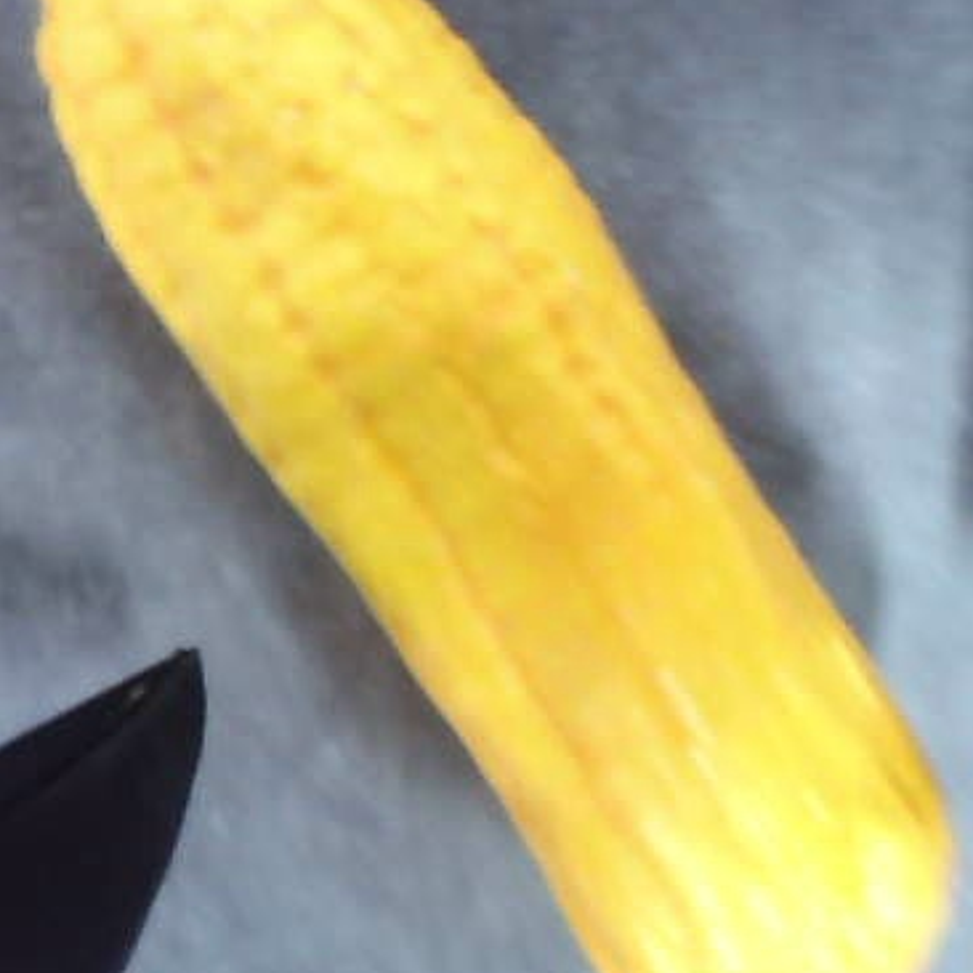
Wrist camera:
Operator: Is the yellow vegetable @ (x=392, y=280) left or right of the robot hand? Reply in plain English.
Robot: Measured against the claw, the yellow vegetable @ (x=392, y=280) lies left.
